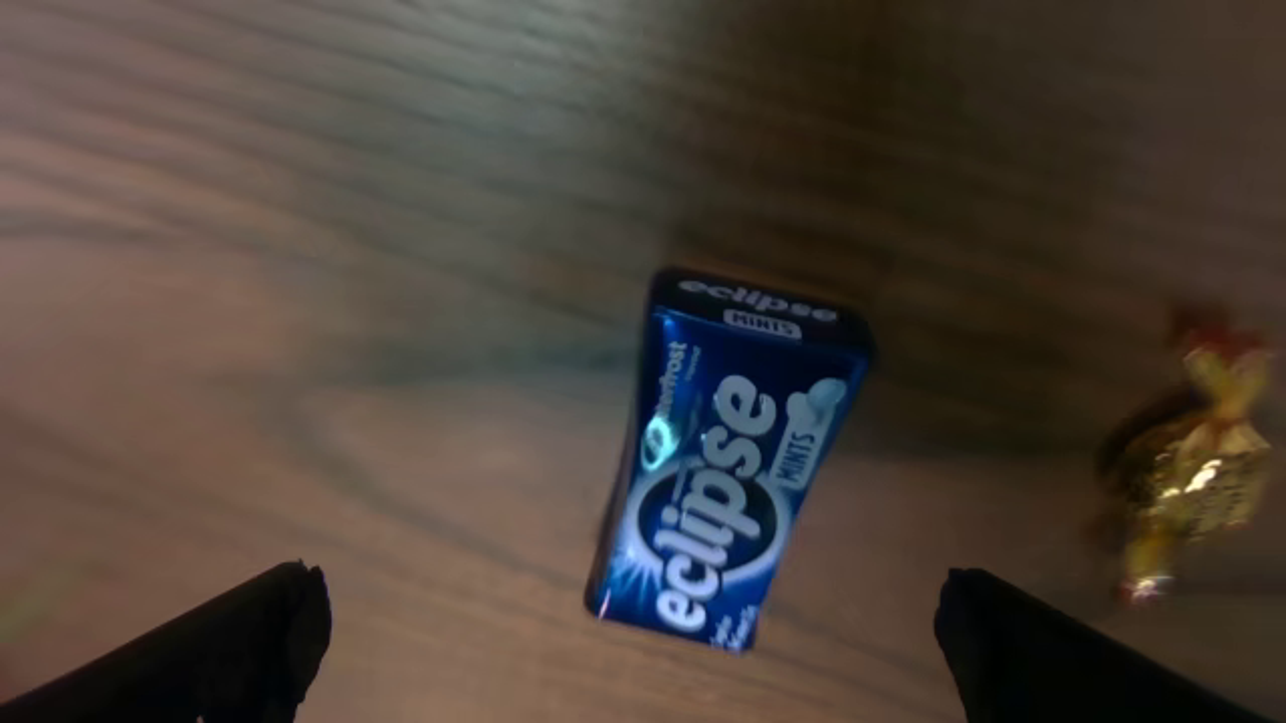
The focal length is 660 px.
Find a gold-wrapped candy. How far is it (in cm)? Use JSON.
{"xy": [1186, 462], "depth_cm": 12.6}
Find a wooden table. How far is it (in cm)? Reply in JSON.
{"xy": [302, 262], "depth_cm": 13.5}
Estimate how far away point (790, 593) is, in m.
0.160
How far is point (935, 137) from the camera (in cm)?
11.1
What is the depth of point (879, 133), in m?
0.112
